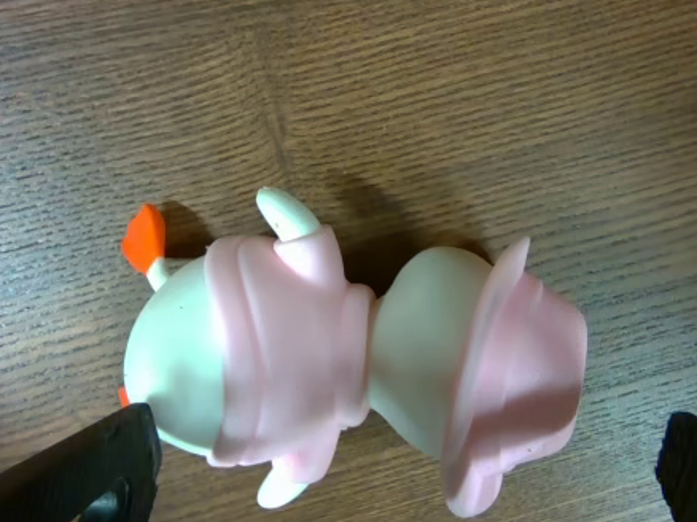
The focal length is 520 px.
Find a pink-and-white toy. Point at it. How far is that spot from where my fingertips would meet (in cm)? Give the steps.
Where the fingertips would meet: at (417, 431), depth: about 9.5 cm
Pink-and-white toy: at (269, 349), depth: about 10.8 cm
Forward = object depth - fingertip depth = 10.8 - 9.5 = 1.3 cm
Right of the fingertips: about -3.1 cm
Down from the fingertips: about -1.2 cm
Total distance = sqrt(forward^2 + right^2 + down^2) = sqrt(1.3^2 + (-3.1)^2 + (-1.2)^2) = 3.6 cm
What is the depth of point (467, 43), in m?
0.148
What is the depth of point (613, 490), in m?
0.170
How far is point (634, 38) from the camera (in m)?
0.154
